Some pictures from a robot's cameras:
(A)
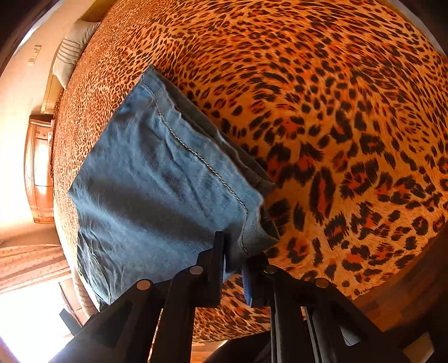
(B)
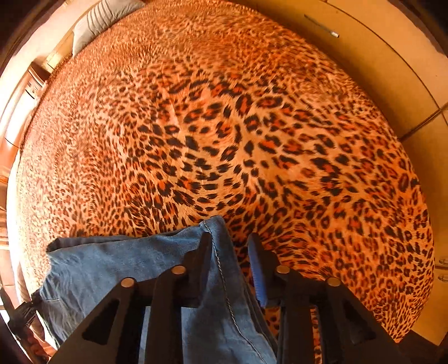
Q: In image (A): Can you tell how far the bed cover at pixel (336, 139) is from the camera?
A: about 9.9 centimetres
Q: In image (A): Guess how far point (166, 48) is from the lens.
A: about 15.7 centimetres
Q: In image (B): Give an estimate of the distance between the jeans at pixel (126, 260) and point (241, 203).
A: about 14.3 centimetres
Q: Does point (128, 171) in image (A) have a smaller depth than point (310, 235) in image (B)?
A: nope
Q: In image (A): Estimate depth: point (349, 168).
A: about 9.8 centimetres
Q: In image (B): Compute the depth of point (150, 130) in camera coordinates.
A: about 19.1 centimetres
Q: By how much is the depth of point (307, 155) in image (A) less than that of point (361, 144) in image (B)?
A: 4.3 centimetres
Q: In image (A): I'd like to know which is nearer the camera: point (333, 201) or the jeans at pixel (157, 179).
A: point (333, 201)
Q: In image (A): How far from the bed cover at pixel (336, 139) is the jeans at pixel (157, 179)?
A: about 15.9 centimetres
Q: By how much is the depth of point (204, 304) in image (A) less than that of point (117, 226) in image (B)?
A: 11.8 centimetres
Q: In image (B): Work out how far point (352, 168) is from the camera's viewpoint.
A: about 15.1 centimetres
